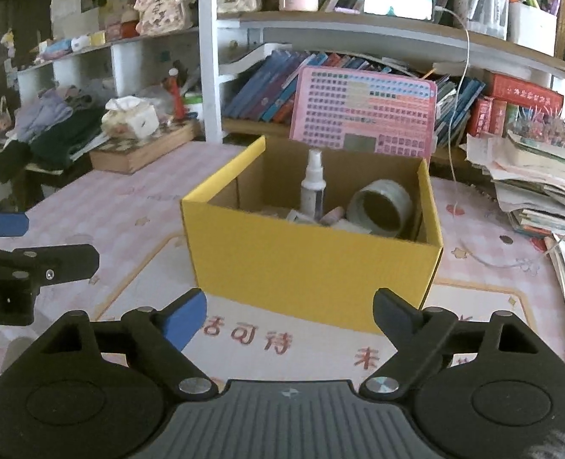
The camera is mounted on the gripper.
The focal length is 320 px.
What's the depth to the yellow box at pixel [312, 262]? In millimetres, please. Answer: 280 millimetres
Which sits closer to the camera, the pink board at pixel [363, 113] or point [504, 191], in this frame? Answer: point [504, 191]
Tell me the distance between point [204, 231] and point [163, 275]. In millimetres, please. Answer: 120 millimetres
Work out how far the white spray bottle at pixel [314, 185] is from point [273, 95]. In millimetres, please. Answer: 461 millimetres
